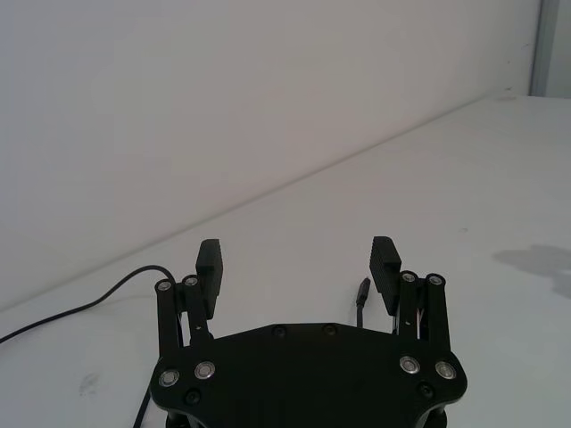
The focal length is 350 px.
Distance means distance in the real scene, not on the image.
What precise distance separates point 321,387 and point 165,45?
1.537ft

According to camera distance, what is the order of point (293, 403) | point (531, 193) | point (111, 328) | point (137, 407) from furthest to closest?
1. point (531, 193)
2. point (111, 328)
3. point (137, 407)
4. point (293, 403)

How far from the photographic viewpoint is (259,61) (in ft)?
1.719

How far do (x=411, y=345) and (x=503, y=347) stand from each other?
0.779 feet

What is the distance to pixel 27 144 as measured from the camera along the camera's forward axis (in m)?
0.409

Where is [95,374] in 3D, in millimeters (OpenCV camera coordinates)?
(-188, 158, 346)

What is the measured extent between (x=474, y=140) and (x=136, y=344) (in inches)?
27.06

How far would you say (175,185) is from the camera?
52.1cm

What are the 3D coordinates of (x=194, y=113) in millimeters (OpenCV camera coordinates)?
(-129, -146, 501)

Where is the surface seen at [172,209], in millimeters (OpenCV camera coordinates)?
(-169, -10, 531)

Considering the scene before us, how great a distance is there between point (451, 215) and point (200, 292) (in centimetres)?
42.3

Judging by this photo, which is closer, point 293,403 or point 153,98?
point 293,403

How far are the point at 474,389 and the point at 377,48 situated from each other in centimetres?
56.4

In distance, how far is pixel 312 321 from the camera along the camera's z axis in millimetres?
365

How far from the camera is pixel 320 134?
0.626 m

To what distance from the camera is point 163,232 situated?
21.11 inches

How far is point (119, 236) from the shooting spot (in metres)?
0.502

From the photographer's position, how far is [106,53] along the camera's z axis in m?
0.421

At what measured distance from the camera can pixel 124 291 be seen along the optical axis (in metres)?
0.455

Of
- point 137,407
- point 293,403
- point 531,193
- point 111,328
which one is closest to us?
point 293,403

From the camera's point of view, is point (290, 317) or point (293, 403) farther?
point (290, 317)

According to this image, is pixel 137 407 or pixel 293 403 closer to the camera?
pixel 293 403

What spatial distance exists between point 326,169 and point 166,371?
0.573 metres
